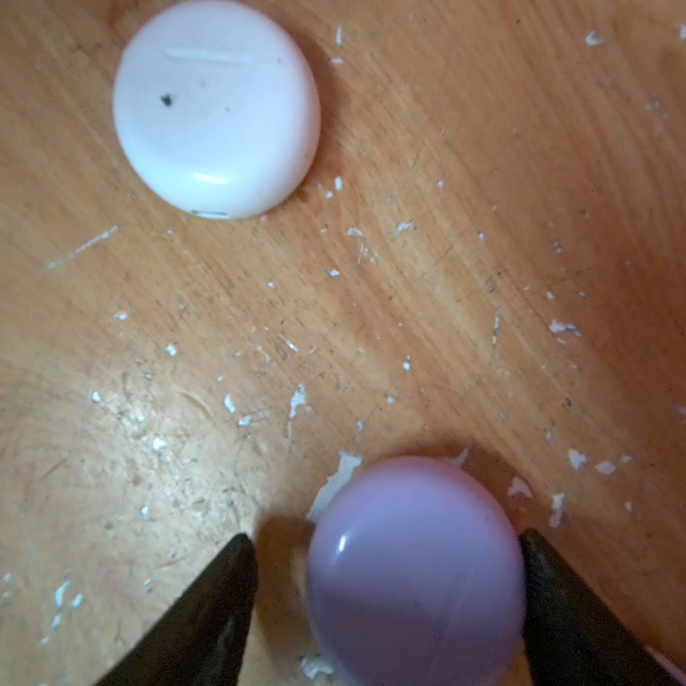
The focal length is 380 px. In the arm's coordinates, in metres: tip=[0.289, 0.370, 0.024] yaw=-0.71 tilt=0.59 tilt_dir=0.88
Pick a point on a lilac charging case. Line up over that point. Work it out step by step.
Lilac charging case: at (417, 575)
Going straight down, the gripper lands at: (382, 550)
Gap right in the image ≈ 0.006 m
Gap up in the image ≈ 0.000 m
Image right, in the arm's axes = (cos(yaw), sin(yaw)) = (cos(-0.71), sin(-0.71)) = (0.758, -0.652)
Image up, in the arm's axes = (-sin(yaw), cos(yaw)) = (0.652, 0.758)
Move = gap right × image right + gap up × image up = 0.006 × (0.758, -0.652) + 0.000 × (0.652, 0.758) = (0.005, -0.004) m
New position = tip + move = (0.289, 0.370) + (0.005, -0.004) = (0.294, 0.366) m
Distance to move = √(0.005² + (-0.004)²) = 0.006 m
Lined up before the move (within 0.02 m)? 0.006 < 0.02, so yes
